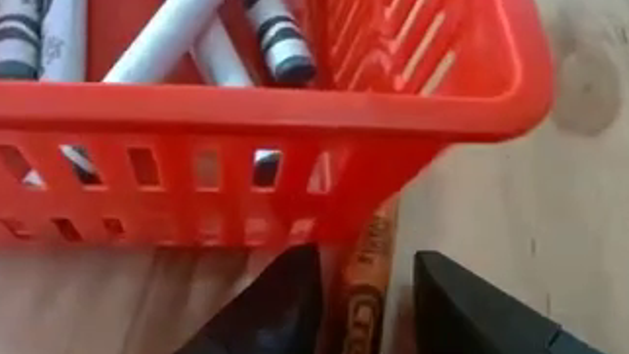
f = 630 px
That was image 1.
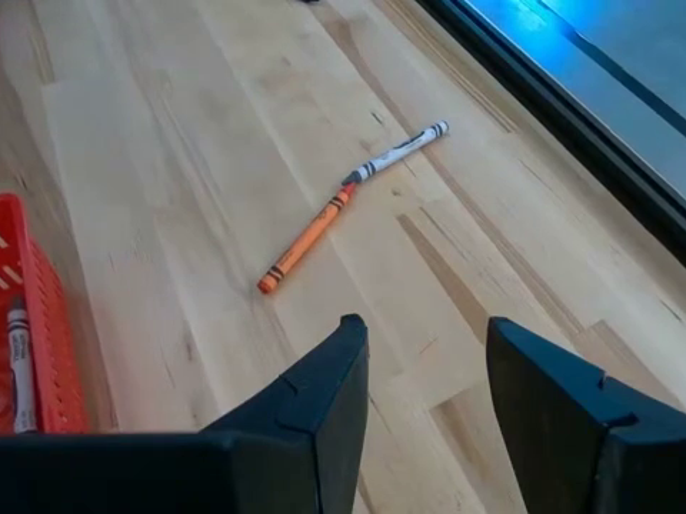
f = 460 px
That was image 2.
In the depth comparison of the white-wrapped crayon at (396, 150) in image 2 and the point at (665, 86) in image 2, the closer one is the white-wrapped crayon at (396, 150) in image 2.
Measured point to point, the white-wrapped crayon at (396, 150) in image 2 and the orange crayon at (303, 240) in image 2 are 9.5 cm apart.
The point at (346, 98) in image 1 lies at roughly 6.4 cm from the camera.
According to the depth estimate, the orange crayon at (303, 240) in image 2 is 27.7 cm from the camera.
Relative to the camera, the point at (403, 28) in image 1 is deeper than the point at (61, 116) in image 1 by 3.8 cm.
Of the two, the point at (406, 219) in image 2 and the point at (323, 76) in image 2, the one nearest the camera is the point at (406, 219) in image 2.
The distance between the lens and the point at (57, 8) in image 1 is 11.8 cm.
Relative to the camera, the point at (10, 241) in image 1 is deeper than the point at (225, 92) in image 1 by 3.8 cm.
